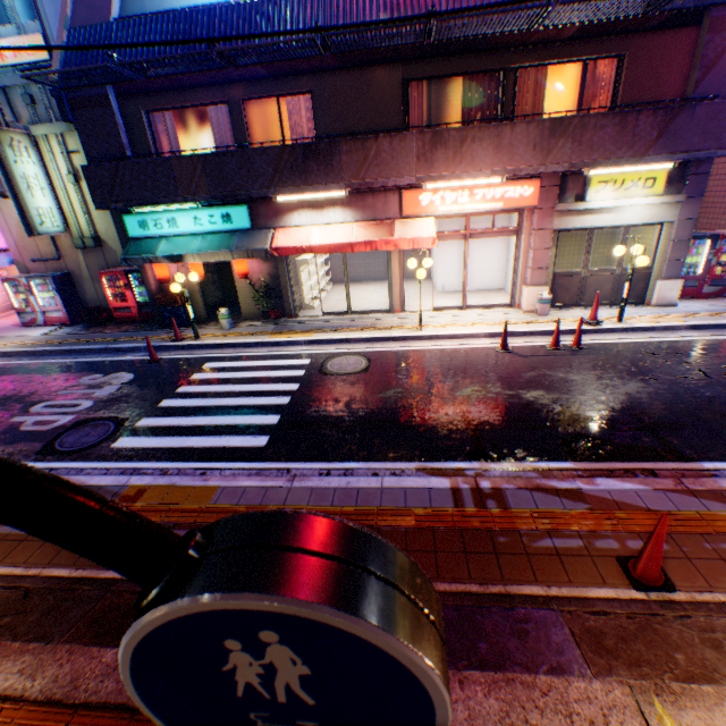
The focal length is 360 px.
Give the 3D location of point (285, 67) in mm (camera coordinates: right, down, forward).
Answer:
(-2095, -7969, 9789)

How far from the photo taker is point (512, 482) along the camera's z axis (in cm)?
523

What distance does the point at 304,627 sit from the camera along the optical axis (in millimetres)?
506

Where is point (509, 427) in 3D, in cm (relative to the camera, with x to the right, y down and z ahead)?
(276, 120, 681)

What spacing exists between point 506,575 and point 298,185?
10.4 metres

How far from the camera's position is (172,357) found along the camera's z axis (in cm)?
1147

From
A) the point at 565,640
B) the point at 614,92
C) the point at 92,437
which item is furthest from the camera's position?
the point at 614,92

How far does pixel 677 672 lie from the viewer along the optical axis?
9.62ft

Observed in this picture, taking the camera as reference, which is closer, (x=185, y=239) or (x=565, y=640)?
(x=565, y=640)

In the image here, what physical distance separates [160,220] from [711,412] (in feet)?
50.6

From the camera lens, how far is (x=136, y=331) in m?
13.7

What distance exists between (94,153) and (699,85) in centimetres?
1613

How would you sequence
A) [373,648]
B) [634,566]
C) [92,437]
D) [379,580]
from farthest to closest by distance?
[92,437]
[634,566]
[379,580]
[373,648]

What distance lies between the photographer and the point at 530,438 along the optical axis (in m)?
6.46

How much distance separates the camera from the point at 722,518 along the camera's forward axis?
4.42 meters

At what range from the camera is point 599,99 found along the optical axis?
33.8 ft

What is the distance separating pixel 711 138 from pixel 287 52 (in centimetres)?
1091

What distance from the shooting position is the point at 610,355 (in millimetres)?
9266

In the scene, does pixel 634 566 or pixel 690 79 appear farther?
pixel 690 79

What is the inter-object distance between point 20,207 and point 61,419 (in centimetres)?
944

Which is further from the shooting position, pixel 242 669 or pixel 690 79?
pixel 690 79

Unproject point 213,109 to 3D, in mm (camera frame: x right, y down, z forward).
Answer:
(-4623, -7857, 11250)

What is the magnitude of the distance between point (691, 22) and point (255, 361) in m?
14.2
